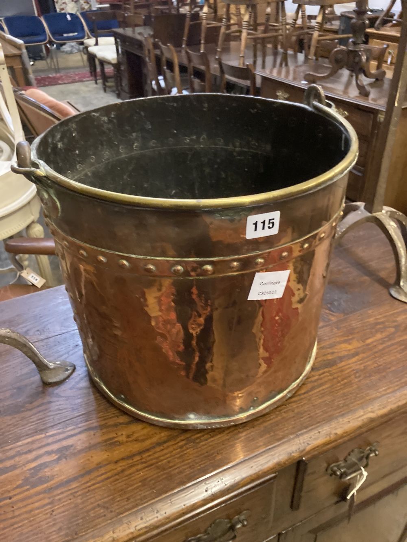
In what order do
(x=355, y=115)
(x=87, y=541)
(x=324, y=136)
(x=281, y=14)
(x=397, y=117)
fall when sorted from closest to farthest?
(x=87, y=541) < (x=324, y=136) < (x=397, y=117) < (x=355, y=115) < (x=281, y=14)

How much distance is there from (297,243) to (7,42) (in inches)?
133

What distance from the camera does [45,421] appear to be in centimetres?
68

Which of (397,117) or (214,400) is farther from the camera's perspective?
(397,117)

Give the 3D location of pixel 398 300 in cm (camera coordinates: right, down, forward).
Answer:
(40, 6, 91)

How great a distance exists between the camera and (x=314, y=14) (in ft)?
17.7

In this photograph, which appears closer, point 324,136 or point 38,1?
point 324,136

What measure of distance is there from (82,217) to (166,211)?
0.33 feet

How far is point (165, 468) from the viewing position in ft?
2.03

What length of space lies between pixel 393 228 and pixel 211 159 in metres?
0.43

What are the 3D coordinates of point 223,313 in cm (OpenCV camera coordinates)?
(2, 5, 52)

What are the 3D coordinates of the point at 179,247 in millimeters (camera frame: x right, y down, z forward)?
(-26, -25, 465)

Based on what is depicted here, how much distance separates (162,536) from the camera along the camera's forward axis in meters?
0.61

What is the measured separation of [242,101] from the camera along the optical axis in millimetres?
798

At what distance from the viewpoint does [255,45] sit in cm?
289

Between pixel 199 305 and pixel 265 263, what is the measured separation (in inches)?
3.5

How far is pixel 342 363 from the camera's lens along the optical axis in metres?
0.78

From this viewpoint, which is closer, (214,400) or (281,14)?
(214,400)

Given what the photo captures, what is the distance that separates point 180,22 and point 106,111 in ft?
14.2

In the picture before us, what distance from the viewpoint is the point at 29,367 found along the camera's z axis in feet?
2.58

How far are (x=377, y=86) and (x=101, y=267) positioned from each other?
177 cm

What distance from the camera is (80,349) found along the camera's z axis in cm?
82

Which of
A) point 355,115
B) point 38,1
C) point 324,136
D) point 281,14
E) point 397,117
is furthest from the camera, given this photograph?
point 38,1
